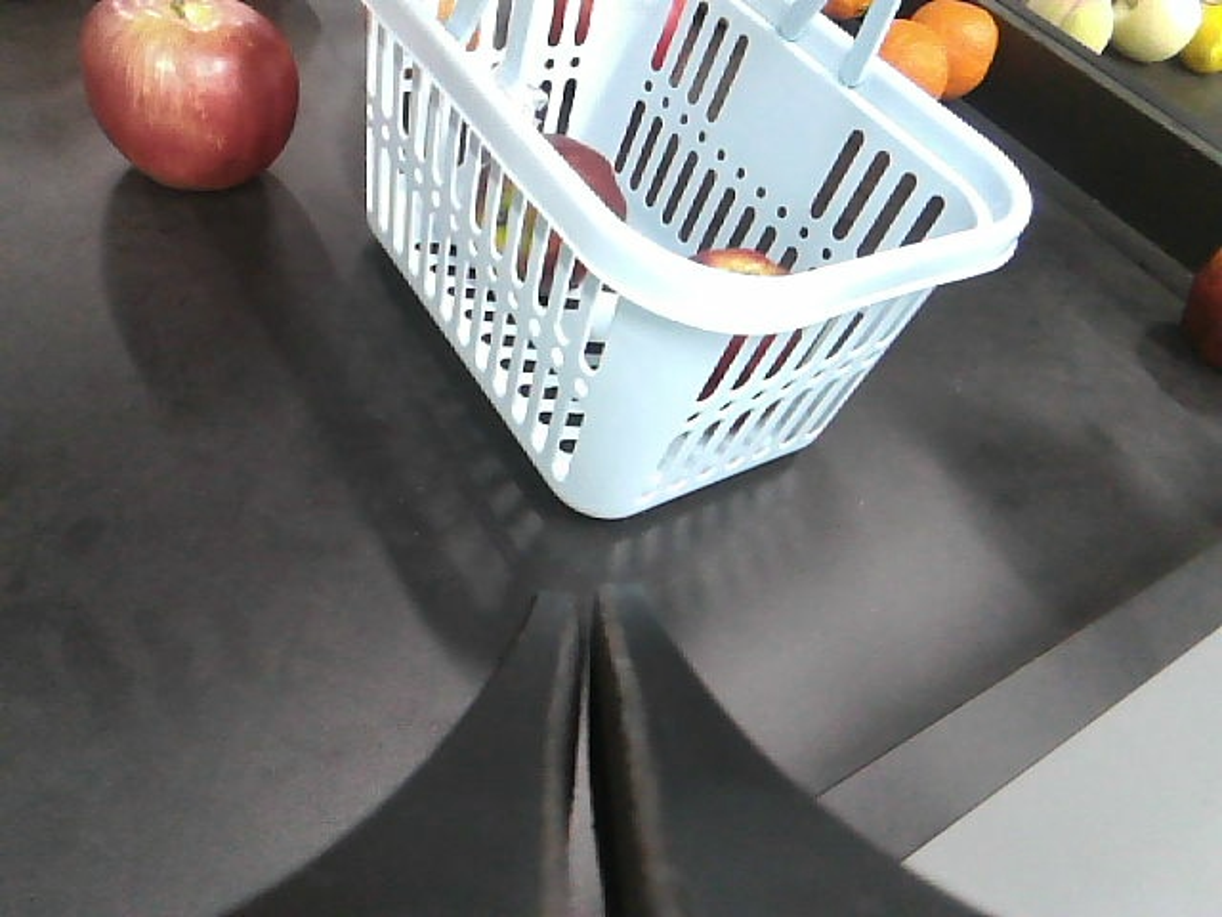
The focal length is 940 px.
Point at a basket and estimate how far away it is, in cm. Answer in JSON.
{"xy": [652, 373], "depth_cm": 31.6}
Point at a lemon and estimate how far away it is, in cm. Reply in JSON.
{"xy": [1203, 56], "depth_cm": 94.9}
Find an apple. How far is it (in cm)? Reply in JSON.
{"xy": [193, 86], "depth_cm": 42.4}
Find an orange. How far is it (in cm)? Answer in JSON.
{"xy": [913, 48], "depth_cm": 67.8}
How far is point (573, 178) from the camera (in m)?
0.29
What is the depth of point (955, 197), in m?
0.38
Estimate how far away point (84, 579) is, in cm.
32.4
